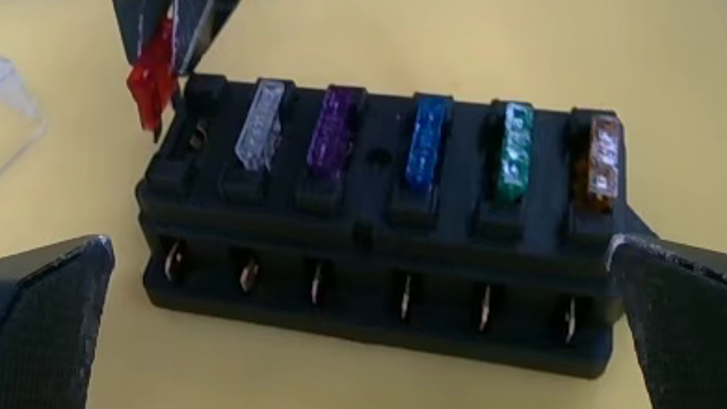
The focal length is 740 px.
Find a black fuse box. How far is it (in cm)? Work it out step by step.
Pixel: (367, 259)
Edges: (368, 340), (407, 98)
Apparent size = sqrt((407 - 368)^2 + (340 - 98)^2) = 245 px
Physical size: about 5.1 cm
Depth = focal length * physical size / apparent size = 740 * 5.1 / 245 = 15.4 cm
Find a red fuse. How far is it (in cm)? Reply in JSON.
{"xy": [151, 80], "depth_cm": 13.2}
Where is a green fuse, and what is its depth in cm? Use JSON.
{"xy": [519, 114], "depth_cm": 14.4}
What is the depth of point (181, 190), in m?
0.14
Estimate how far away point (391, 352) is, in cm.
15.5
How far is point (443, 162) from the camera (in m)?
0.15
